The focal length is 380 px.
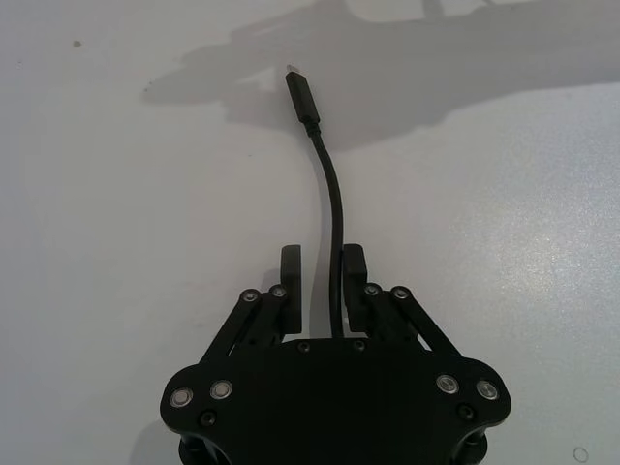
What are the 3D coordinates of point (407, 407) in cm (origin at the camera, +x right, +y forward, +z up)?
(2.5, 9.7, -4.4)

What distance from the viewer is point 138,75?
0.231 meters

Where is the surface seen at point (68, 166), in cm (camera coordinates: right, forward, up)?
(-13.8, 21.6, 3.9)

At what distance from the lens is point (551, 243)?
18.4 cm

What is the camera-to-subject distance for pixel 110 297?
19.5 cm

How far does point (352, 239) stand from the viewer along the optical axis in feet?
0.629

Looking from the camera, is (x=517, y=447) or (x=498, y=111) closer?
(x=517, y=447)

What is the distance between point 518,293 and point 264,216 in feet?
0.422

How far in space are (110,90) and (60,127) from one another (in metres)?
0.037

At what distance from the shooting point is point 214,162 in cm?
21.1

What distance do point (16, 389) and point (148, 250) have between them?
0.092 metres

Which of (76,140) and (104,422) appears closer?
(104,422)

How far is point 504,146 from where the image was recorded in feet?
0.659

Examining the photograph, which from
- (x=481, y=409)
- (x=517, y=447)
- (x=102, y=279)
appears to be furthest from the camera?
(x=102, y=279)

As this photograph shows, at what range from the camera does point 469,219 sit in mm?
190

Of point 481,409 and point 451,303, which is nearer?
point 481,409

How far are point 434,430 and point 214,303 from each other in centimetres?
12.5

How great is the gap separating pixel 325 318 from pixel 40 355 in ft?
0.478

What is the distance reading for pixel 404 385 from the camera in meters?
0.102

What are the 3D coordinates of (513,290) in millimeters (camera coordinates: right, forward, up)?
(96, 178, -26)

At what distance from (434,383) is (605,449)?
112 mm

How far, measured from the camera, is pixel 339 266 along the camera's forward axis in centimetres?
17.9

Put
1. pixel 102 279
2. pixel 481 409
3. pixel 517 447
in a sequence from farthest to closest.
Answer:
pixel 102 279 → pixel 517 447 → pixel 481 409
